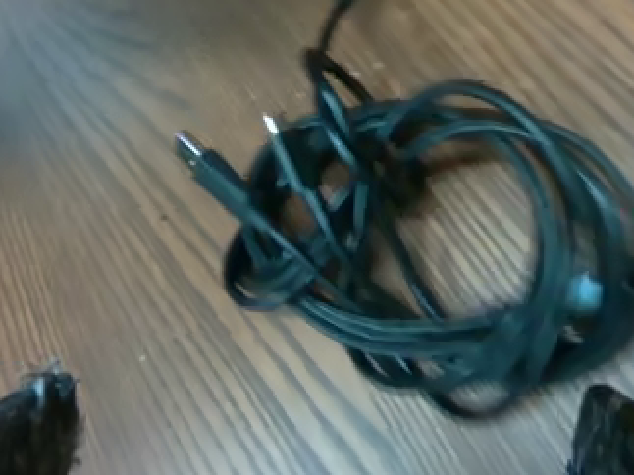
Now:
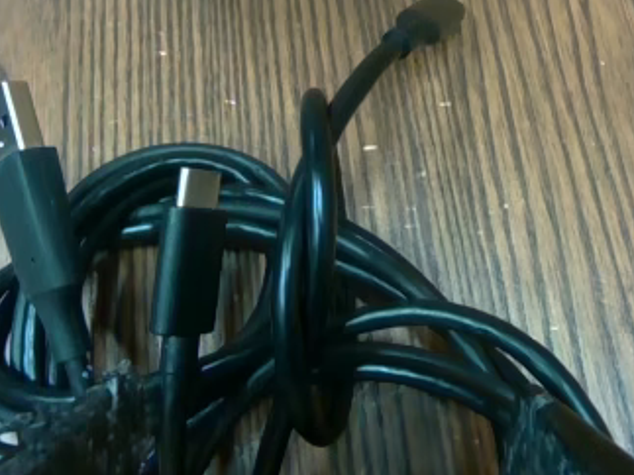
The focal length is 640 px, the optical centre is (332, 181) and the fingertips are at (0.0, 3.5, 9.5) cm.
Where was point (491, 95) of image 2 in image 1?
out of view
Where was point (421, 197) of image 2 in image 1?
[420, 72]
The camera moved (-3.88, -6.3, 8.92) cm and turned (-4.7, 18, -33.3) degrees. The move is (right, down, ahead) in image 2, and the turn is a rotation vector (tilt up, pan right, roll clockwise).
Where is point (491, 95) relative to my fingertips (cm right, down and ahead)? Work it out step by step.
Match in image 1: out of view, so can't triangulate
Depth ≈ 16.5 cm
Right of the camera = (x − centre x) × depth / focal length = (491 − 332) × 16.5 / 640 = 4.1 cm
Down from the camera = (y − centre y) × depth / focal length = (95 − 181) × 16.5 / 640 = -2.2 cm
Offset = (right, down, depth) − fingertips = (4.1, -2.2, 16.5) − (0.0, 3.5, 9.5) = (4.1, -5.7, 7.0) cm
Would the fingertips close on that exact spot? no
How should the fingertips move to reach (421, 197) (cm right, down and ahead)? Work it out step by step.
Match in image 1: (420, 72)
Lens distortion: small
With the camera's turn undone = (420, 72) rotated by (4.7, -18, 33.3) degrees = (290, 31)
Shift in y = 31 − 197 = -166 px
Pixels from centre = 31 − 181 = -150 px
Depth = (focal length × move down − pixels from centre × move ahead) / shift = (640 × (-6.3) − (-150) × 8.92) / (-166) = (-4032 − (-1338)) / (-166) = -2694 / (-166) = 16.2 cm
Right of the camera = (x − centre x) × depth / focal length = (421 − 332) × 16.2 / 640 = 2.3 cm
Down from the camera = (y − centre y) × depth / focal length = (197 − 181) × 16.2 / 640 = 0.4 cm
Offset = (right, down, depth) − fingertips = (2.3, 0.4, 16.2) − (0.0, 3.5, 9.5) = (2.3, -3.1, 6.7) cm
Would the fingertips close on that exact spot? no
